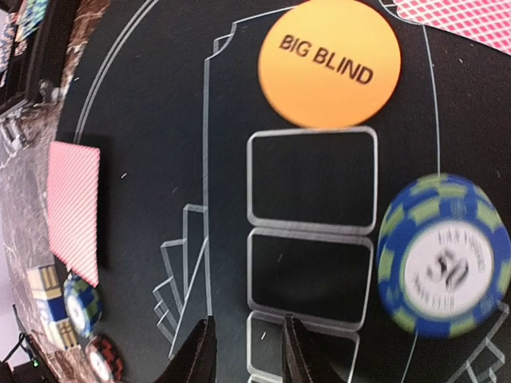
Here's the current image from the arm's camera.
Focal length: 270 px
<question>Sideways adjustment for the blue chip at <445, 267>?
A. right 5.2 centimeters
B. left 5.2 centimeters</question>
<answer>A</answer>
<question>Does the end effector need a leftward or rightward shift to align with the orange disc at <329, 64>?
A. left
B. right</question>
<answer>B</answer>
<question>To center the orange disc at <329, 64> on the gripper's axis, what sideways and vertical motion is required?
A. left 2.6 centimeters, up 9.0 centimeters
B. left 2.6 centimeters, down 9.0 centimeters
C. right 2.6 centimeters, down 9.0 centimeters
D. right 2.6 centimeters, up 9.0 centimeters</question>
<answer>D</answer>
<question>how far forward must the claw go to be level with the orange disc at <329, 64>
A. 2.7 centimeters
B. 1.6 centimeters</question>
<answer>A</answer>
